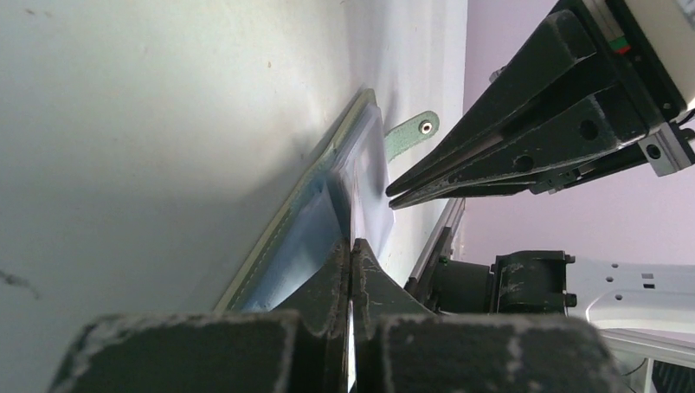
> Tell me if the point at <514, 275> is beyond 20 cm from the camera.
yep
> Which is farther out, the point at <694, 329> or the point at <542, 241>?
the point at <542, 241>
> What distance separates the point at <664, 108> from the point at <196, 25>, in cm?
~15.6 cm
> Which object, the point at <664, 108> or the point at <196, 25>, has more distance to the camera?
the point at <664, 108>
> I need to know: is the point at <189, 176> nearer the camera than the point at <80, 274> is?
nope
